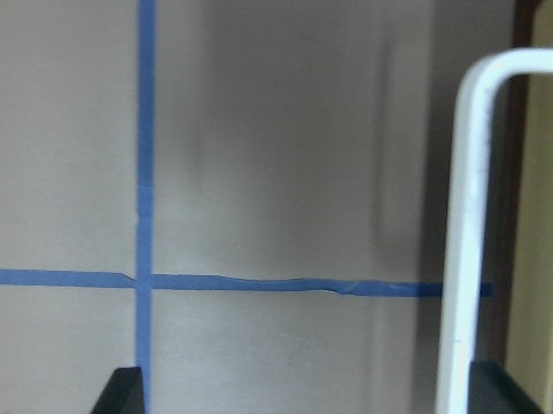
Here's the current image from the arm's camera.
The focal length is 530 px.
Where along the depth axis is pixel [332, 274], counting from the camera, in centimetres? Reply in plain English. From the lens, pixel [332, 274] is about 35.0 centimetres away.
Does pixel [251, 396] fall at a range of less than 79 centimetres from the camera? Yes.
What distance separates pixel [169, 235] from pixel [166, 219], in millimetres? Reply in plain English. As the crow flies, pixel [169, 235] to pixel [166, 219] is 10 millimetres.
